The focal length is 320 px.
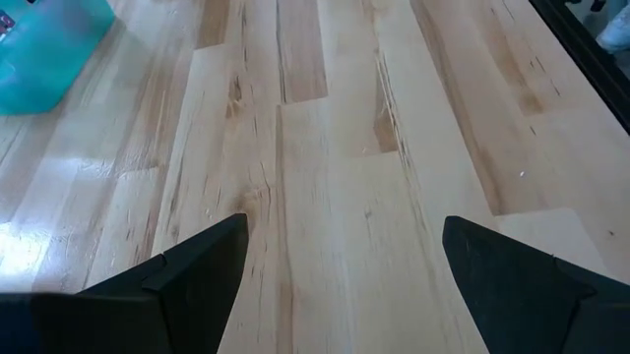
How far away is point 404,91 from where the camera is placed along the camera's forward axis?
0.811ft

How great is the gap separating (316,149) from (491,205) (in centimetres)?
12.0

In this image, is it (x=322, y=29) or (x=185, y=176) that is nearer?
(x=185, y=176)

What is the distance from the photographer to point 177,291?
64mm

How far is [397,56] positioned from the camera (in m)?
0.268

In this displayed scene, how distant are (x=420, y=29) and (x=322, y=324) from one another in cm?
25.3

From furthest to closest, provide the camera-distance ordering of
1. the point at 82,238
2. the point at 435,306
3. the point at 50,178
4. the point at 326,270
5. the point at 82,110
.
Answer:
1. the point at 82,110
2. the point at 50,178
3. the point at 82,238
4. the point at 326,270
5. the point at 435,306

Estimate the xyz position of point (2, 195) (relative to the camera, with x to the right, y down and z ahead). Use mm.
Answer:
(-269, 14, 270)

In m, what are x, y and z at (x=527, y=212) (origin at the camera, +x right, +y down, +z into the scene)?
(0.122, 0.020, 0.183)

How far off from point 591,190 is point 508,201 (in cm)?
4.6

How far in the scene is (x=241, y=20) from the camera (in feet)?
1.121

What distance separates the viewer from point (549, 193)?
186 millimetres

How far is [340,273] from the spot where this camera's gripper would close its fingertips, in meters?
0.084

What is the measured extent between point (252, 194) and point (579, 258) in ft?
0.641

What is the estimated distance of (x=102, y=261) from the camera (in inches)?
8.63

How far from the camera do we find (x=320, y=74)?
0.275m

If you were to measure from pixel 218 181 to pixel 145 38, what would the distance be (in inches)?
9.29

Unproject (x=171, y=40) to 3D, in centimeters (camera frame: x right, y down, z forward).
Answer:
(-15.9, -15.2, 34.6)

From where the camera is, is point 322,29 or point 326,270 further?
point 322,29

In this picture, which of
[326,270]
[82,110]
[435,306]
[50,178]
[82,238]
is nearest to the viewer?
[435,306]

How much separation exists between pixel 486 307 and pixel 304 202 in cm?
14.2

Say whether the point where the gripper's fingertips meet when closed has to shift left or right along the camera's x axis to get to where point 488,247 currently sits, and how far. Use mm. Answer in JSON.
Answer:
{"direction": "right", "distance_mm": 34}

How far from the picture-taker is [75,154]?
280 mm

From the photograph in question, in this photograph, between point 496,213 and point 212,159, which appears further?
point 212,159

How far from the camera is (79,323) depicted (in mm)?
41

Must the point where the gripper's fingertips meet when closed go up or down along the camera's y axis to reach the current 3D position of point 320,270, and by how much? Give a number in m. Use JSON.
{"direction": "down", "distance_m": 0.035}

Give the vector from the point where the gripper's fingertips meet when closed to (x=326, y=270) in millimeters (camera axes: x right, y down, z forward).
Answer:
(-5, 35, 78)
